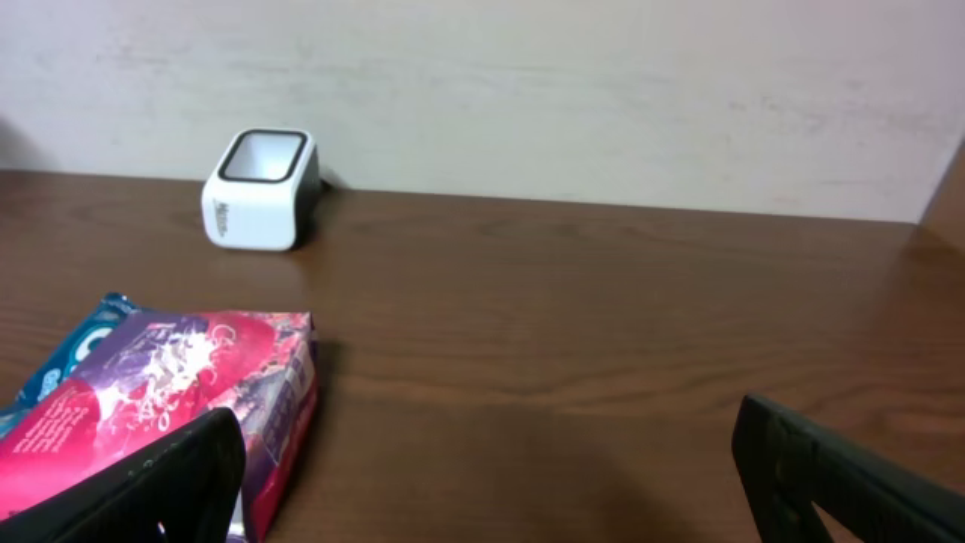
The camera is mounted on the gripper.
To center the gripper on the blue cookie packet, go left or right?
Left
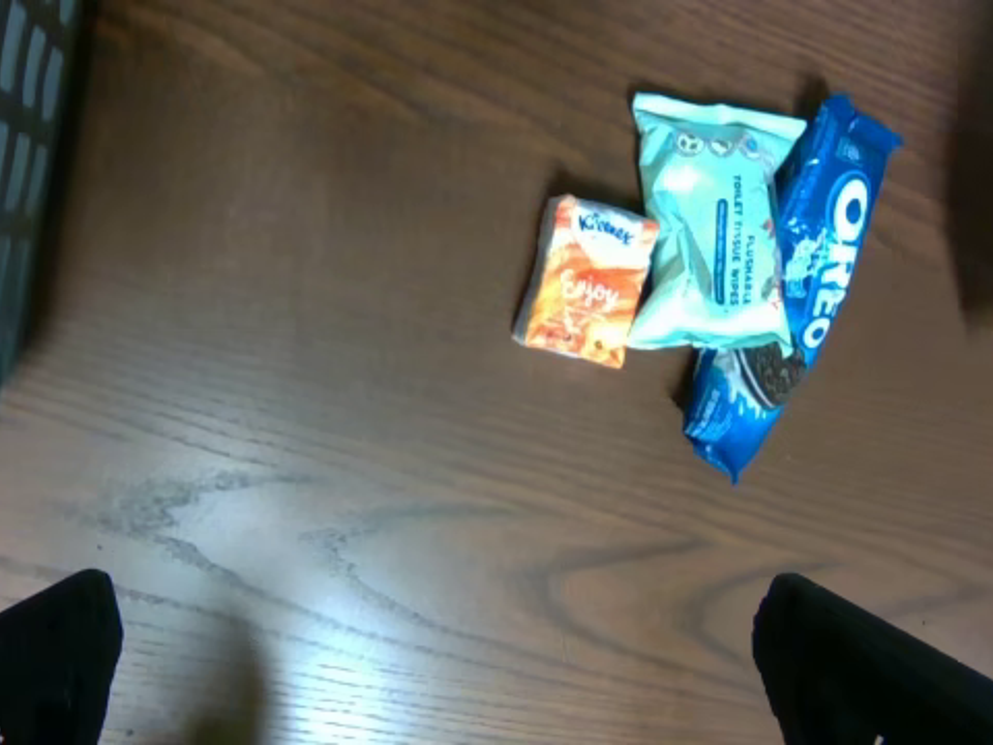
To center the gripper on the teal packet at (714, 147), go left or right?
Right
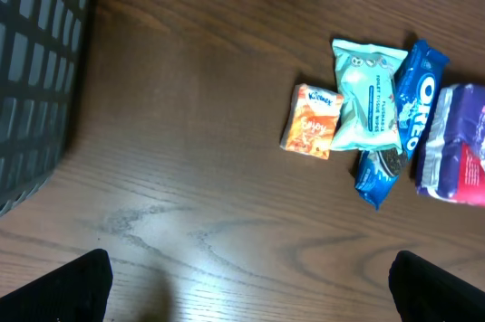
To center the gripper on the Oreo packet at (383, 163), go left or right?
Right
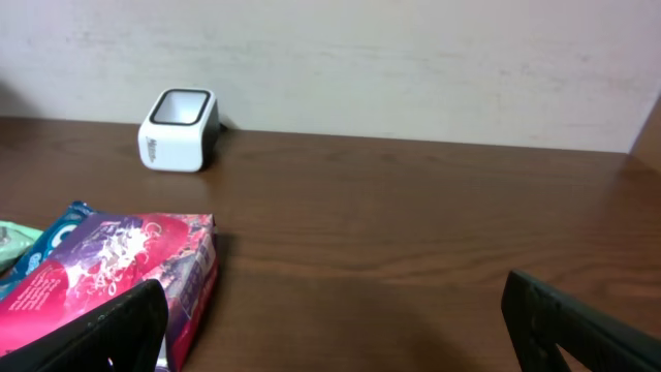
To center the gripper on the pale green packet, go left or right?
Left
